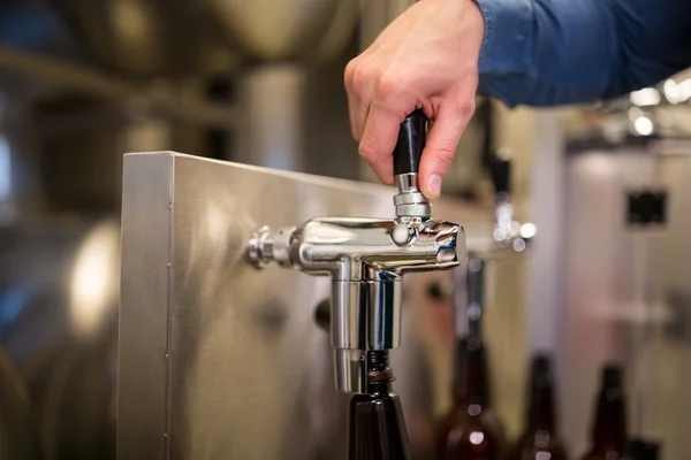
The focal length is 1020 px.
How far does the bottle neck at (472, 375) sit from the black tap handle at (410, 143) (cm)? Approx. 51.5 centimeters
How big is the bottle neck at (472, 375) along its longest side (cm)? Approx. 9.2 centimeters
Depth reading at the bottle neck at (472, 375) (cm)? Approx. 119.6 centimeters
